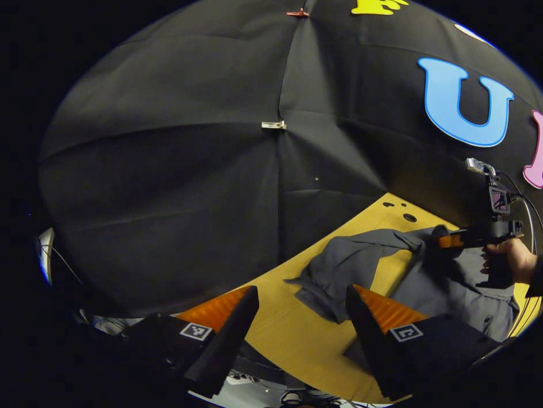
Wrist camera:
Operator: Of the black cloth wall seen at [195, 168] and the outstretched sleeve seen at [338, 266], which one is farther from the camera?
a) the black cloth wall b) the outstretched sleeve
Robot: a
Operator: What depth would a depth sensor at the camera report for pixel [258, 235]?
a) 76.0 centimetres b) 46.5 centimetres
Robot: a
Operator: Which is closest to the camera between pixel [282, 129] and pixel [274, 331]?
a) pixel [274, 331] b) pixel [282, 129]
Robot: a
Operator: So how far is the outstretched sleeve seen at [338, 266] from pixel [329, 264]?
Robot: 1.9 centimetres.
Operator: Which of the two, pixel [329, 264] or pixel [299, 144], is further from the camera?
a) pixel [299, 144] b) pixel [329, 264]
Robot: a
